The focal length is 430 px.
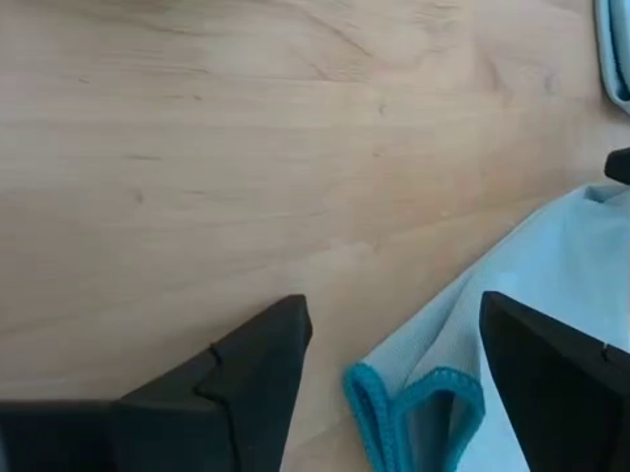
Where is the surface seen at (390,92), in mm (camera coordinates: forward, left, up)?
(115, -21, 39)

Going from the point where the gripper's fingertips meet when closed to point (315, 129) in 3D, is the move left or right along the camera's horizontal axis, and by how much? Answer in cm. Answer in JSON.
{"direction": "left", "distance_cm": 2.0}

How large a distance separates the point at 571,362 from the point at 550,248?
0.10 metres

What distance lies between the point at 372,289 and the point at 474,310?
0.04m

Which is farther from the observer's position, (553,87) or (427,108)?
(553,87)

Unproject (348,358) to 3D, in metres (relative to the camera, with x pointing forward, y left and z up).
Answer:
(0.104, -0.008, -0.030)

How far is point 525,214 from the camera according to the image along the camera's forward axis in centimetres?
15.0

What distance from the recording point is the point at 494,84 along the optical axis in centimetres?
14.2

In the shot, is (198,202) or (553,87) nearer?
(198,202)

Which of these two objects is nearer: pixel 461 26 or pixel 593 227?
pixel 461 26

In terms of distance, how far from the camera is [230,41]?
8.9cm

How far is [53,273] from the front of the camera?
0.07m

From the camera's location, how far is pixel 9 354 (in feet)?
0.23

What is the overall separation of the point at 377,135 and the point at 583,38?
0.471ft

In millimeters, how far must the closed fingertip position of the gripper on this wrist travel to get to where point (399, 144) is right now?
46

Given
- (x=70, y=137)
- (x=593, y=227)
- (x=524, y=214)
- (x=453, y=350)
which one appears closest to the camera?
(x=70, y=137)

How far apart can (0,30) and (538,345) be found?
10.4 cm

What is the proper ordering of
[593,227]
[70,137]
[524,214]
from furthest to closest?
[593,227], [524,214], [70,137]

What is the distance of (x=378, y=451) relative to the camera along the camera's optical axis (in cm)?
10.3

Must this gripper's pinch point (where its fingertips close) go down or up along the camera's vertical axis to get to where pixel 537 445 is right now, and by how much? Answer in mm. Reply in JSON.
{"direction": "down", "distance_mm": 20}

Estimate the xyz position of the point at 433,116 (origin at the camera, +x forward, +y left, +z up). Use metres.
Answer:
(0.124, -0.036, 0.036)

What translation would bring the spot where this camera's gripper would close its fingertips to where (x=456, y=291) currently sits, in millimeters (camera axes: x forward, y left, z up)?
(18, -22, 3)

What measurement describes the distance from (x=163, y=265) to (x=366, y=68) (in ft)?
0.23

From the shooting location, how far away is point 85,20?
76 millimetres

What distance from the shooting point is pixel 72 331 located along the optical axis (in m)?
0.07

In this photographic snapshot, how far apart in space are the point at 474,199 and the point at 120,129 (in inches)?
4.04

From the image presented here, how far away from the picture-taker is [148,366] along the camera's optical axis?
79mm
